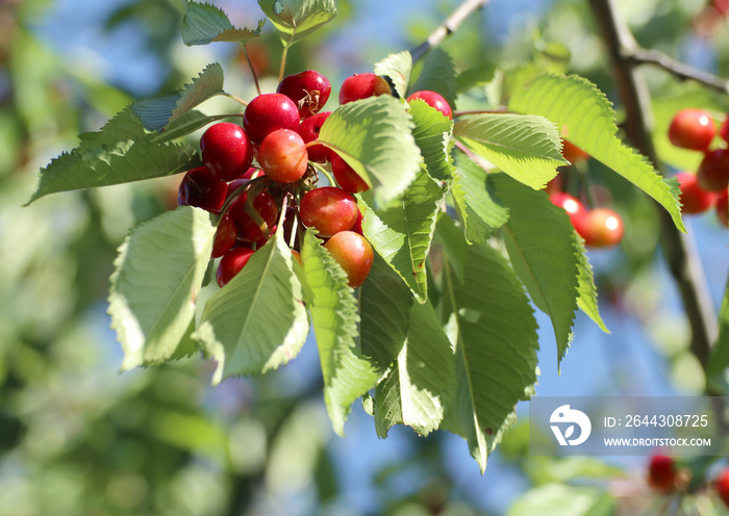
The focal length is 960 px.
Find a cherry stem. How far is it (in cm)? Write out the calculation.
Location: (252, 68)
Edge pixels: (244, 44), (259, 94)
Size in pixels = sqrt((259 - 244)^2 + (94 - 44)^2) = 52 px
Physical size: about 2.0 cm
Distance = focal length * physical size / size in pixels = 960 * 2.0 / 52 = 36.9 cm
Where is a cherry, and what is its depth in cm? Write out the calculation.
Location: (226, 151)
Edge pixels: (218, 124), (235, 178)
Size in pixels = sqrt((235 - 218)^2 + (178 - 124)^2) = 57 px
Physical size: about 1.9 cm
Distance = focal length * physical size / size in pixels = 960 * 1.9 / 57 = 32.0 cm
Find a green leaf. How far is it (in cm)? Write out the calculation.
Location: (489, 350)
Edge pixels: (483, 470), (489, 248)
Size in pixels = sqrt((489 - 483)^2 + (470 - 248)^2) = 222 px
Physical size: about 8.4 cm
Distance = focal length * physical size / size in pixels = 960 * 8.4 / 222 = 36.3 cm
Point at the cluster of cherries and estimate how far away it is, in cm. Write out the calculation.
Location: (285, 176)
Edge pixels: (212, 257), (379, 76)
Size in pixels = sqrt((379 - 212)^2 + (257 - 76)^2) = 246 px
Physical size: about 8.3 cm
Distance = focal length * physical size / size in pixels = 960 * 8.3 / 246 = 32.4 cm
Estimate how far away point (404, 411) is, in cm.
32.1
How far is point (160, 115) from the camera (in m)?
0.324
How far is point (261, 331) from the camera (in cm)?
28.9
